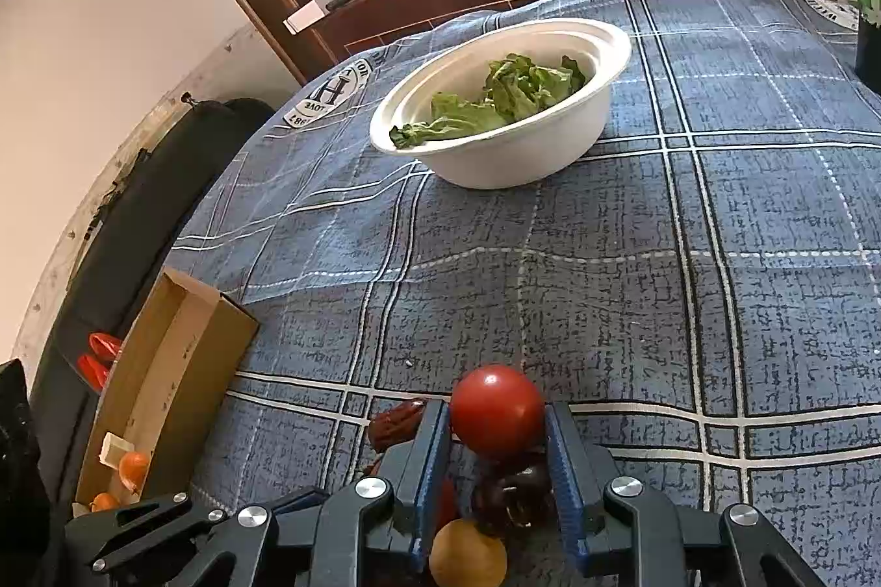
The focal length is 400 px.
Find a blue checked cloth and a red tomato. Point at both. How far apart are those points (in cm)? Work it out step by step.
Blue checked cloth: at (760, 291), depth ≈ 12.9 cm
Red tomato: at (496, 408), depth ≈ 11.4 cm
Difference across the image ≈ 10.7 cm
Depth difference = 12.9 − 11.4 = 1.5 cm
Straight-line distance = √(difference across the image² + depth difference²) = √(10.7² + 1.5²) = 10.8 cm
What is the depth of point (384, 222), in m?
0.234
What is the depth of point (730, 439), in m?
0.109
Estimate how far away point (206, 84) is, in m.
1.000
